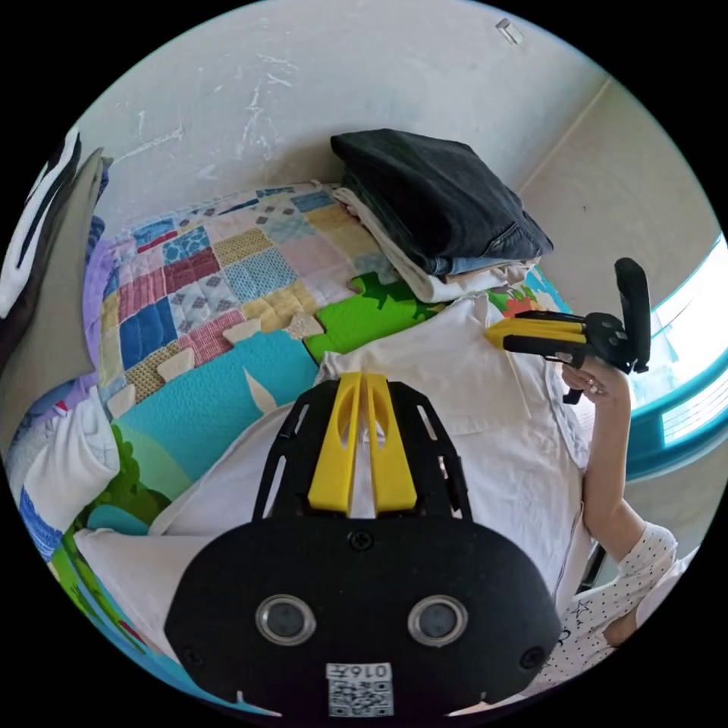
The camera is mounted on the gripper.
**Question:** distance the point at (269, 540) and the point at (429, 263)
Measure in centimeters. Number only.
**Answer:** 29.6

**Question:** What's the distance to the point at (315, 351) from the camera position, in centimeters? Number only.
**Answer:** 21.8

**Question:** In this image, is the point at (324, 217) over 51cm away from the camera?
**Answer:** no

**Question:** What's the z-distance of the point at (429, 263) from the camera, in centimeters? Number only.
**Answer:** 25.0

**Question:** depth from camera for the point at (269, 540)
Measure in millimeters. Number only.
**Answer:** 42

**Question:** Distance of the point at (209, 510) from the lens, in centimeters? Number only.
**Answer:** 12.3

